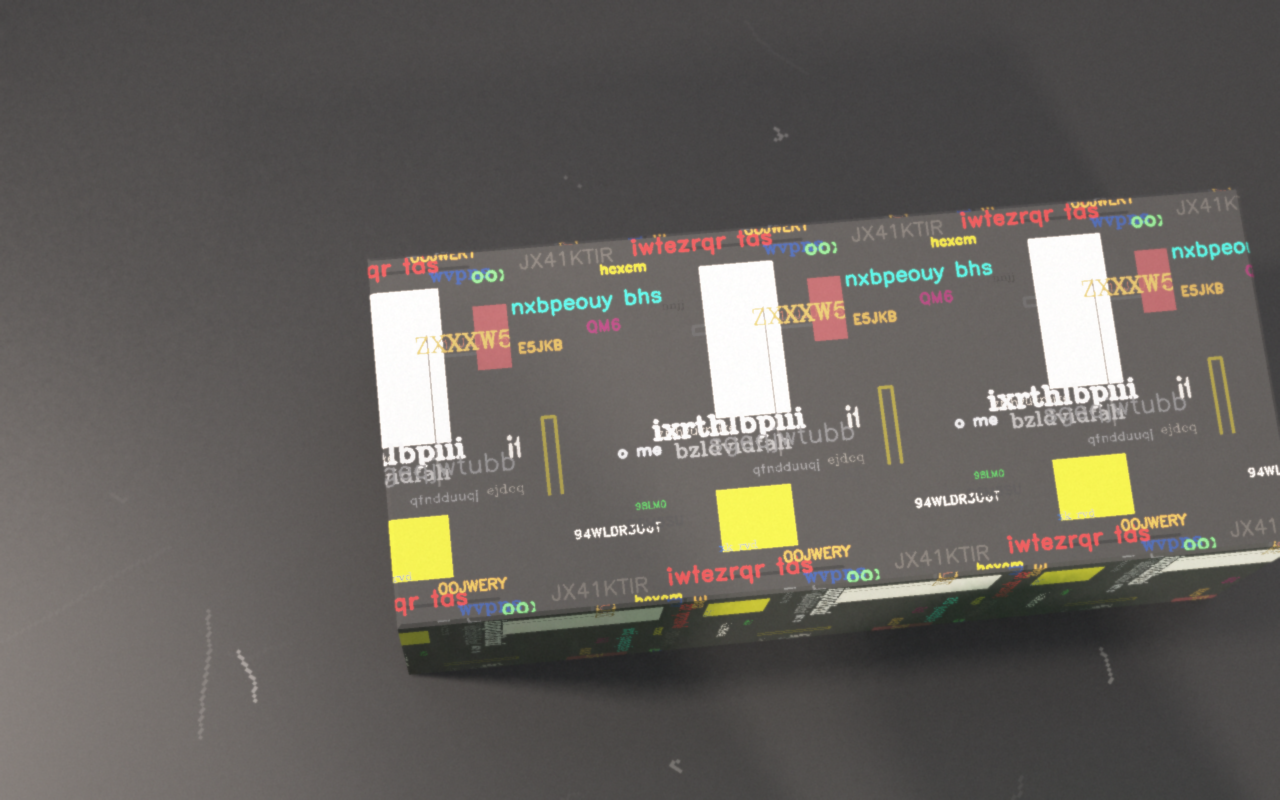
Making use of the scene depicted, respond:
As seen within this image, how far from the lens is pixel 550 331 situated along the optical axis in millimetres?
498

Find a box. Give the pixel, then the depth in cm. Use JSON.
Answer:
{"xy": [822, 427], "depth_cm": 49.6}

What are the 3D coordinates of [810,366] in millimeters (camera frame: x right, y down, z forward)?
(35, -7, 499)

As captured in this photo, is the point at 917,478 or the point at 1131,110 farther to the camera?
the point at 1131,110

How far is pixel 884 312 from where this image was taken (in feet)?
1.651

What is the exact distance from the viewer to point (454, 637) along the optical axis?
499 millimetres

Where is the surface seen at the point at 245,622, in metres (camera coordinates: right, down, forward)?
(-0.088, 0.050, 0.545)

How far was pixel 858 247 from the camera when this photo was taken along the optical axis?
50.7cm

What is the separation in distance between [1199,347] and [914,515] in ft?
0.232

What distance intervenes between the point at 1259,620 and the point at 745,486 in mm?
141

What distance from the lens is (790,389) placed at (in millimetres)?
498

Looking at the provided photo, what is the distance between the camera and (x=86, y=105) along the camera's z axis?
1.881 ft

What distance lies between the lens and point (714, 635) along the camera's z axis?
534mm

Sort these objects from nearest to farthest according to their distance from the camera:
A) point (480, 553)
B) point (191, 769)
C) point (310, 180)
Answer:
point (480, 553)
point (191, 769)
point (310, 180)

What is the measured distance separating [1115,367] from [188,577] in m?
0.210

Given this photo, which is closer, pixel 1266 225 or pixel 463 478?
pixel 463 478

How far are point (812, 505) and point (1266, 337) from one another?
0.145 meters

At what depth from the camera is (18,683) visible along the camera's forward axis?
539mm
